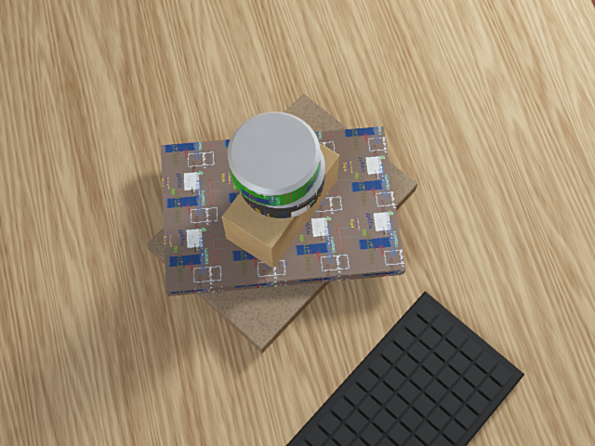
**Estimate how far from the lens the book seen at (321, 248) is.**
~857 mm.

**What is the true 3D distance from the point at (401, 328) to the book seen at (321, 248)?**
~116 mm.

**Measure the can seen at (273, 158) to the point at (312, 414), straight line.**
~267 mm.

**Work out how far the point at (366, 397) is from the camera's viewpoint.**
~822 mm.

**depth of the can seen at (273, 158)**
~749 mm.

